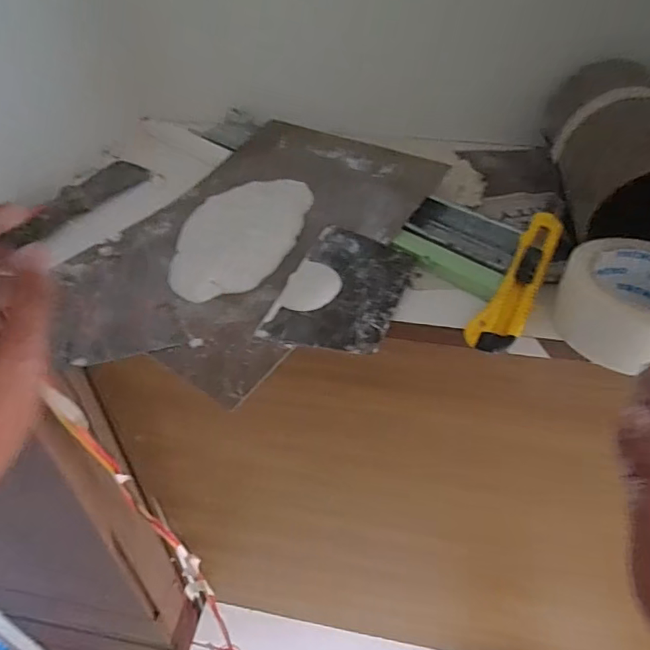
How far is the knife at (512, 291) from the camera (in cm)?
41.4
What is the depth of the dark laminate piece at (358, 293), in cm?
43.3
